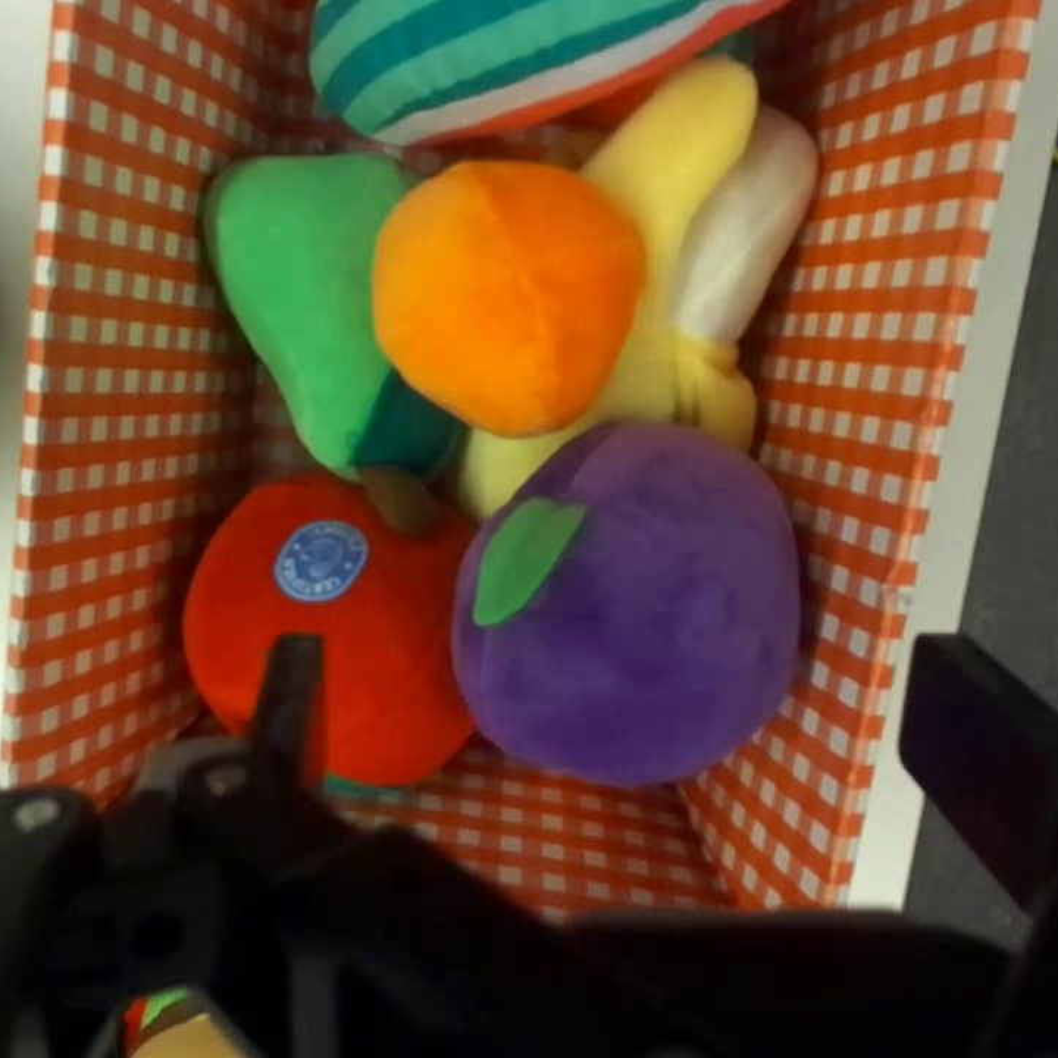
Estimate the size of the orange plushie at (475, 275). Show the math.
Real span ≈ 5.3 cm
Edge pixels: (381, 231), (622, 346)
Apparent span = √((622 − 381)² + (346 − 231)²) = 267 px
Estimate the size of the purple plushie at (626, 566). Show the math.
Real span ≈ 7.0 cm
Edge pixels: (626, 423), (626, 785)
Apparent span = 785 − 423 = 362 px
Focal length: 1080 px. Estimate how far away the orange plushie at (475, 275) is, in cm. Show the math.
Distance from the camera = focal length × real span / apparent span = 1080 × 5.3 / 267 = 21.4 cm
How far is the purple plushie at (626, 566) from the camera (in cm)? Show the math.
Distance from the camera = focal length × real span / apparent span = 1080 × 7.0 / 362 = 20.9 cm
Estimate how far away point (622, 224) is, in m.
0.21
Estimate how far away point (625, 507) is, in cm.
19.7
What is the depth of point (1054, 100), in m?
0.28
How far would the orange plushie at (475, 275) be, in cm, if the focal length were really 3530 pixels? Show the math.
Distance from the camera = focal length × real span / apparent span = 3530 × 5.3 / 267 = 70.1 cm
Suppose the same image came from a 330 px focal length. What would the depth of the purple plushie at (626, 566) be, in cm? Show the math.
Distance from the camera = focal length × real span / apparent span = 330 × 7.0 / 362 = 6.4 cm
